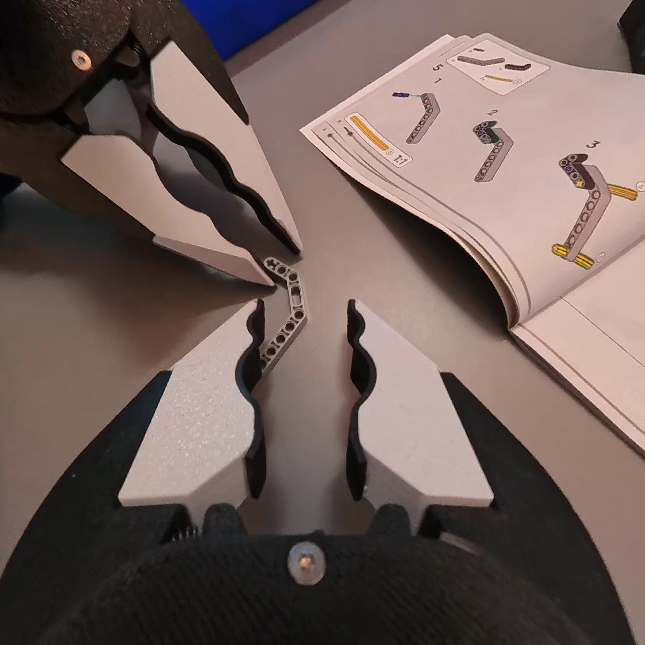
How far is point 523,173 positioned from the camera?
0.164 metres

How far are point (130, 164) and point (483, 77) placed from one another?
8.48 inches

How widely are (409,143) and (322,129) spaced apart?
0.195 feet

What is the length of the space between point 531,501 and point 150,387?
0.289 ft

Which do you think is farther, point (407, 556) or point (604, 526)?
point (604, 526)

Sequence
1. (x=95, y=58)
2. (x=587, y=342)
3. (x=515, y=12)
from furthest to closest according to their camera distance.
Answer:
1. (x=515, y=12)
2. (x=587, y=342)
3. (x=95, y=58)

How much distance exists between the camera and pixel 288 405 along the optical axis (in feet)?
0.541

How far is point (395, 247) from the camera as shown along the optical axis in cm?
19.0

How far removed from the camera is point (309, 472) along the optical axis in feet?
0.502

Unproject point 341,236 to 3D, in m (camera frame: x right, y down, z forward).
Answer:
(0.010, -0.049, 0.196)

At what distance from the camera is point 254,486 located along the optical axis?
0.075 metres

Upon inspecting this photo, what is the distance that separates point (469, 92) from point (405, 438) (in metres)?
0.229

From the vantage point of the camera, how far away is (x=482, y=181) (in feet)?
0.556

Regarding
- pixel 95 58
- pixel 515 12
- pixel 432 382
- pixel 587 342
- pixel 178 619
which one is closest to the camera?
pixel 178 619

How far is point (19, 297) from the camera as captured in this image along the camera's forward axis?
8.03 inches

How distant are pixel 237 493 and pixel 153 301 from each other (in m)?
0.157

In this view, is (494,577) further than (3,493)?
No

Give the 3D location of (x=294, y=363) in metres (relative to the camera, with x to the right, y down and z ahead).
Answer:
(-0.015, 0.022, 0.172)

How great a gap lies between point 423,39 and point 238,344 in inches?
10.55

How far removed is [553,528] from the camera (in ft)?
0.194

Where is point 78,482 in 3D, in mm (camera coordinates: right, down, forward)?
(-48, 31, 61)

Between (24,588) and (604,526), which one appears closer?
(24,588)

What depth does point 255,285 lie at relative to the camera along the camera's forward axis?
0.625ft
